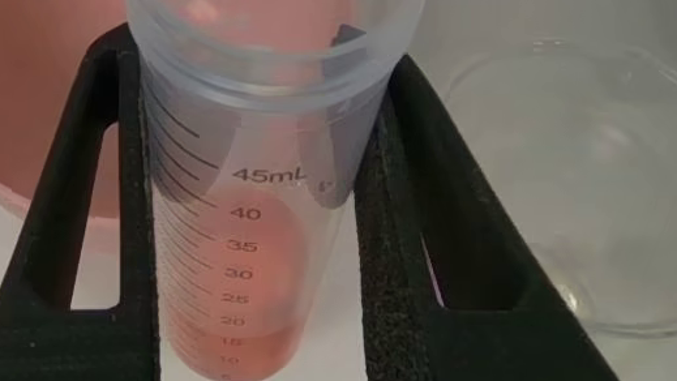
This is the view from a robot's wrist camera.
quick q: the surface at [209, 316] farther from cam than the surface at [69, 24]? Format: JSON
Answer:
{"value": false}
Work out how far the surface at [93, 77] is from the camera's viewpoint. Use cm. Format: JSON
Answer:
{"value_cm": 11.0}
Depth order question: does the surface at [660, 358] come after the surface at [274, 103] going away from the camera? Format: JSON
Answer:
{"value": true}
Along the viewing direction, how far away is the surface at [665, 230] (cm)? Format: JSON
Answer:
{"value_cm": 33.3}
What's the depth of the surface at [292, 205] in this frame (cm)? Format: JSON
Answer:
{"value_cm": 11.4}
